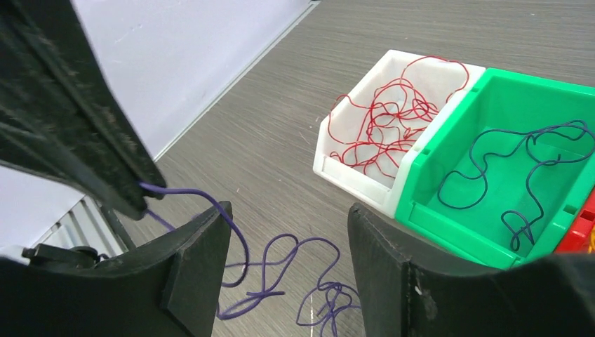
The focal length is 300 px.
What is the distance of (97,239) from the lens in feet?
1.709

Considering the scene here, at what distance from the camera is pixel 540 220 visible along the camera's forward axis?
0.285 metres

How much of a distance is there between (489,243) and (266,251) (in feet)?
0.788

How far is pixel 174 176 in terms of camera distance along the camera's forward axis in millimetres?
542

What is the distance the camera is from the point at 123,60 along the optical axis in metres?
0.561

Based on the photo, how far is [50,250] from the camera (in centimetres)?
31.2

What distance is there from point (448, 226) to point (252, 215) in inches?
9.75

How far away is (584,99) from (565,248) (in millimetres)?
142

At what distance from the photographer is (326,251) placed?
35.3 cm

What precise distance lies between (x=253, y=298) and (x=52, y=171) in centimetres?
29.3

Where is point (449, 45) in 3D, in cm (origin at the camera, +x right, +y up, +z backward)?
(24.1, 19.6, -46.6)

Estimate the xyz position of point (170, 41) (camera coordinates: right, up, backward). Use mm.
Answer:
(-249, 264, -606)

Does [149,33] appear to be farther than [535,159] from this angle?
Yes

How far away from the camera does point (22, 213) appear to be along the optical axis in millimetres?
549

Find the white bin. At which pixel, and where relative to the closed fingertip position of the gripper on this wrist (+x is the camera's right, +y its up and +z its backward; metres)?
(351,152), offset (0.082, 0.046, -0.265)

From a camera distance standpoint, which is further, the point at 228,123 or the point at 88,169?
the point at 228,123

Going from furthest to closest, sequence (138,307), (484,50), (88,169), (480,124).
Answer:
(484,50) > (480,124) > (88,169) > (138,307)

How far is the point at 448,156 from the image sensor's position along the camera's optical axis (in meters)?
0.316
